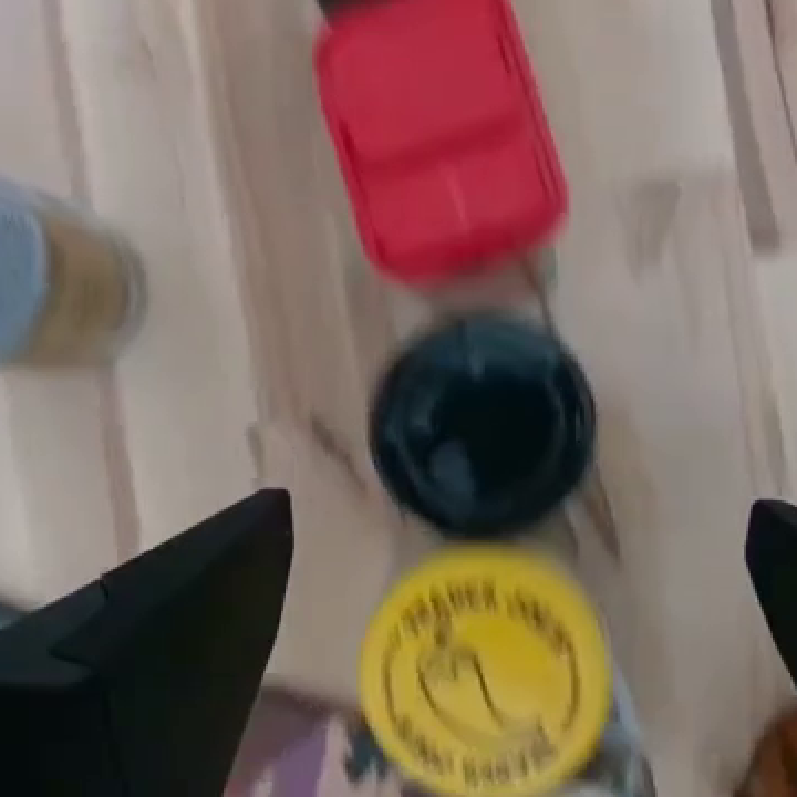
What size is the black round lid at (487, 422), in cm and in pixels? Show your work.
Real span ≈ 4.3 cm
Endpoints: (392, 491), (574, 361)
Apparent span = √((574 − 392)² + (491 − 361)²) = 224 px
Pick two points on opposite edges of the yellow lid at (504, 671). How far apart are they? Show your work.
Real span ≈ 4.7 cm
Endpoints: (361, 671), (609, 671)
Apparent span = 609 − 361 = 248 px
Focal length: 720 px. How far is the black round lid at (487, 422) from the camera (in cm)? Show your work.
Distance from the camera = focal length × real span / apparent span = 720 × 4.3 / 224 = 13.8 cm
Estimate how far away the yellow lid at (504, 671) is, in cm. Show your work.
Distance from the camera = focal length × real span / apparent span = 720 × 4.7 / 248 = 13.6 cm
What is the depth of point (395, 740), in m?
0.136
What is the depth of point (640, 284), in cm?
23.6
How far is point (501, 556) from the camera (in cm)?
13.6
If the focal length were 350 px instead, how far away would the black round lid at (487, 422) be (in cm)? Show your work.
Distance from the camera = focal length × real span / apparent span = 350 × 4.3 / 224 = 6.7 cm
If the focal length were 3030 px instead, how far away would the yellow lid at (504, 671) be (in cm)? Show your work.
Distance from the camera = focal length × real span / apparent span = 3030 × 4.7 / 248 = 57.4 cm
